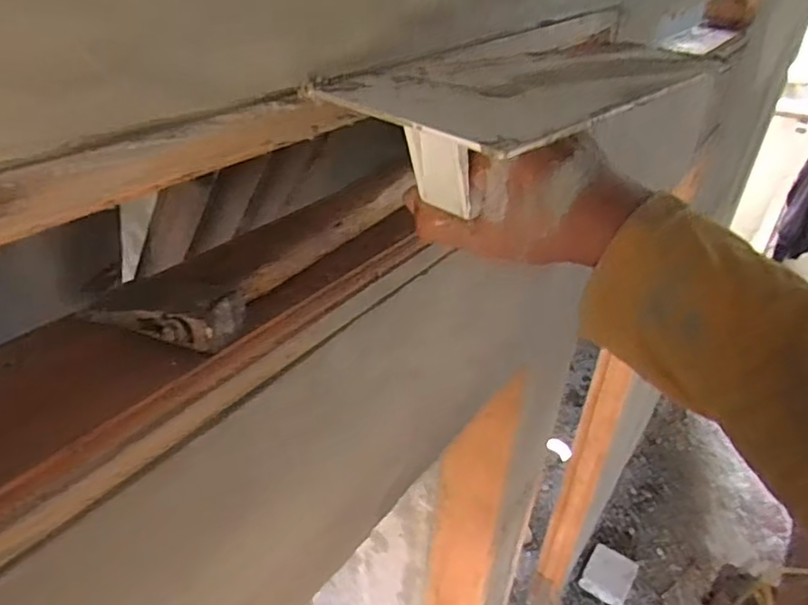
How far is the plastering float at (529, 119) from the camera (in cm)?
33.3
